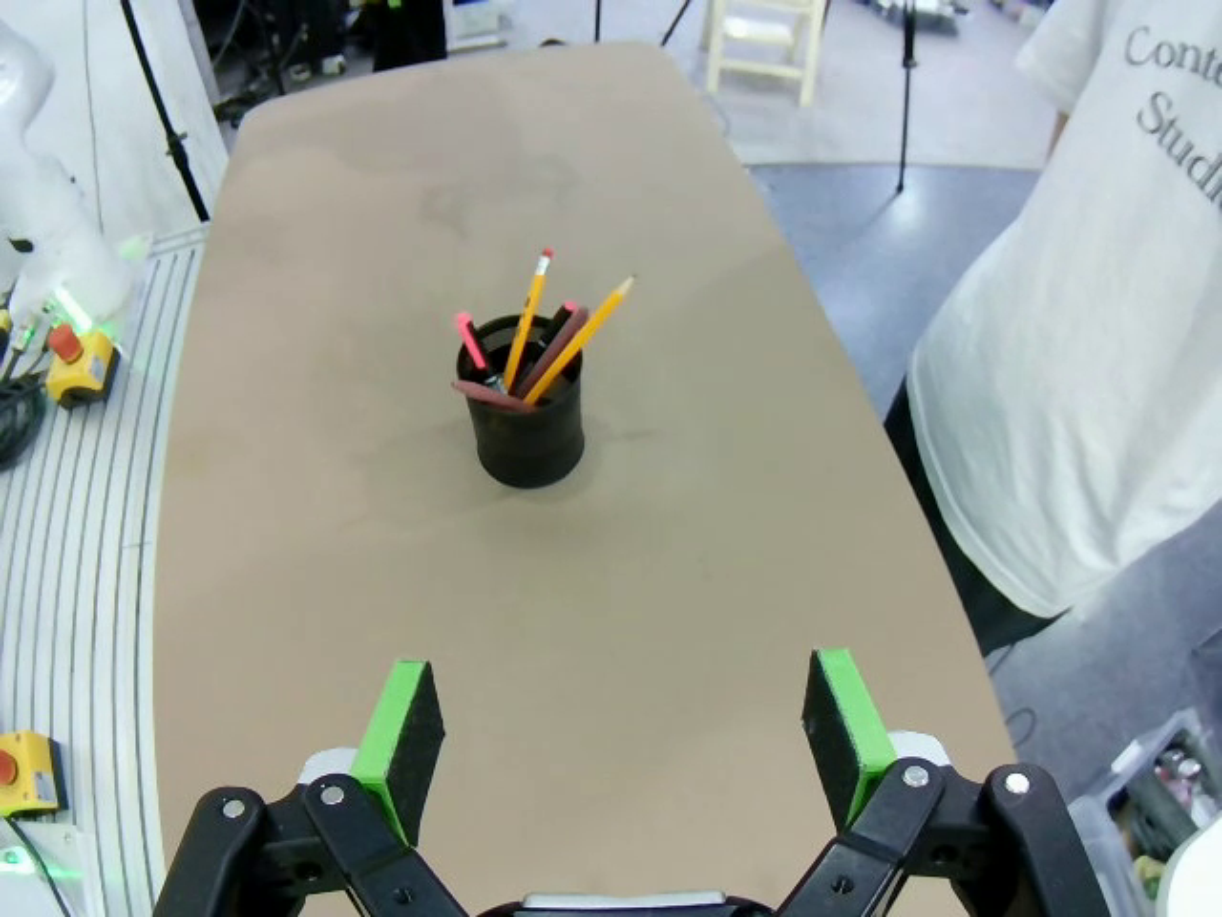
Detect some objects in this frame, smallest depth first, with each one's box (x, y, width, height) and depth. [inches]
yellow pencil: [504, 248, 50, 144], 17.1 in
black pen holder: [456, 315, 128, 174], 18.6 in
yellow emergency stop box: [46, 331, 74, 76], 26.3 in
black tripod: [120, 0, 90, 222], 35.6 in
clear plastic bin: [1069, 709, 153, 208], 41.2 in
white step stool: [706, 0, 121, 107], 97.1 in

